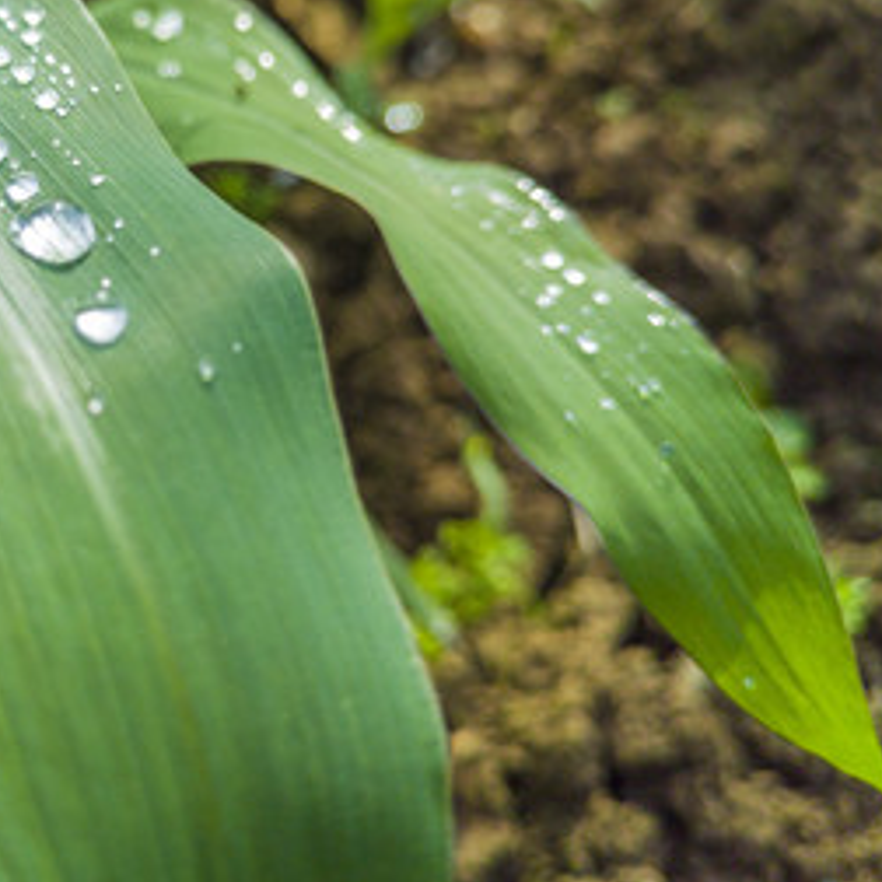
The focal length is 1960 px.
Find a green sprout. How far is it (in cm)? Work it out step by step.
Pixel: (477, 547)
Edge pixels: (467, 621), (488, 439)
Size in the image = sqrt((488 - 467)**2 + (621 - 439)**2) = 183 px
Real size ~ 4.1 cm
Depth = focal length * real size / size in the image = 1960 * 4.1 / 183 = 43.9 cm
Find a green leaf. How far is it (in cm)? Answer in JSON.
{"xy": [544, 362], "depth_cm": 32.7}
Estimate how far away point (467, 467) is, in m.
0.460
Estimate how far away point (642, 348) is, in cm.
33.2
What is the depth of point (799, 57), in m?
0.531
